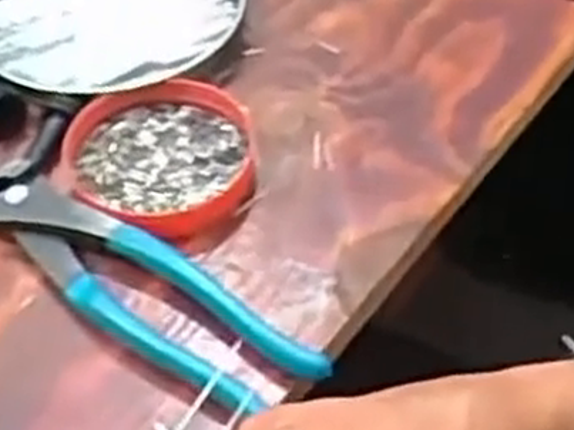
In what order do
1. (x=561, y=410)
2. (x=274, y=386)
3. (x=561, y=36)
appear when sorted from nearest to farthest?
(x=561, y=410) → (x=274, y=386) → (x=561, y=36)

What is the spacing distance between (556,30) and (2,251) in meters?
0.286

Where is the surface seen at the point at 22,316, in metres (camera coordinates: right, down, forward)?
(-0.104, 0.039, 0.444)

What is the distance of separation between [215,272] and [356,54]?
0.149 metres

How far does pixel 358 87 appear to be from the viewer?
1.708ft

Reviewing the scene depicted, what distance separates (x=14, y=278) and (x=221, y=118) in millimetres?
116

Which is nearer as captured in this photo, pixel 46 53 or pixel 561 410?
pixel 561 410

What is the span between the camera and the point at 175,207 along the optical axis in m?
0.472

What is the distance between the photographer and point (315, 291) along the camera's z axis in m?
0.446

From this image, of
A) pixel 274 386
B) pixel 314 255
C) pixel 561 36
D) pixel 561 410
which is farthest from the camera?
pixel 561 36

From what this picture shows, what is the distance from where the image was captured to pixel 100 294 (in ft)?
1.414

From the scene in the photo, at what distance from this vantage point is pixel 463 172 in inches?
19.06

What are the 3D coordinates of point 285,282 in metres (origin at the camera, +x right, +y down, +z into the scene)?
(0.000, 0.027, 0.448)

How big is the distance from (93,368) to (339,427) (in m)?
0.141

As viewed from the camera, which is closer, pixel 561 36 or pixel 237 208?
pixel 237 208

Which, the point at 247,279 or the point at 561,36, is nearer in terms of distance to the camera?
the point at 247,279

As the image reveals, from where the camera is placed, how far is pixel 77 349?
0.433 meters

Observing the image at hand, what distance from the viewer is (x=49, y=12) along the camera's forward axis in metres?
0.559

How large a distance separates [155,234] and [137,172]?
0.146ft

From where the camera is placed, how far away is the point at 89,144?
49.3 centimetres

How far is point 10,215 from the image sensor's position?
0.456 m

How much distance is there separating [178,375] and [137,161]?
113 millimetres

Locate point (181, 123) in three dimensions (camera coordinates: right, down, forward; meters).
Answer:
(-0.048, -0.042, 0.503)
